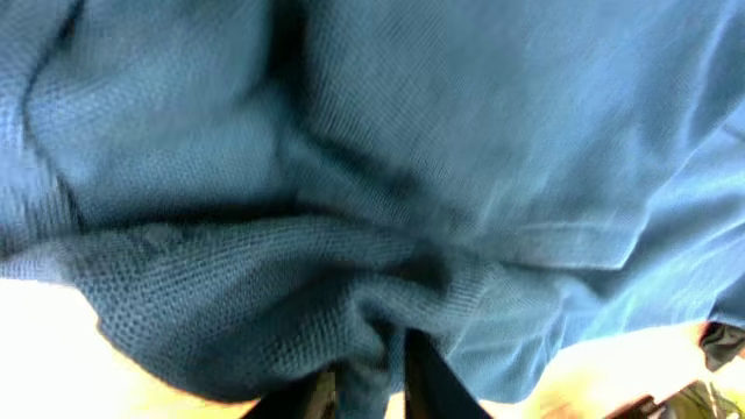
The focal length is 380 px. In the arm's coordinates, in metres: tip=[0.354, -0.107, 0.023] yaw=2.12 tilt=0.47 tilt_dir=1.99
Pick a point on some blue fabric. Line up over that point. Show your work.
Blue fabric: pixel (373, 350)
Where the gripper would land: (369, 344)
Gap right in the image ≈ -0.001 m
Gap up in the image ≈ -0.001 m
Image right, in the arm's axes = (cos(yaw), sin(yaw)) = (cos(2.12), sin(2.12)) = (-0.522, 0.853)
Image up, in the arm's axes = (-sin(yaw), cos(yaw)) = (-0.853, -0.522)
Move = gap right × image right + gap up × image up = -0.001 × (-0.522, 0.853) + (-0.001) × (-0.853, -0.522) = (0.001, 0.000) m
Goal = tip + move = (0.354, -0.107) + (0.001, 0.000) = (0.355, -0.107) m
Length of the move = √(0.001² + 0.000²) = 0.001 m
Lined up already (within 0.02 m)? 0.001 < 0.02, so yes
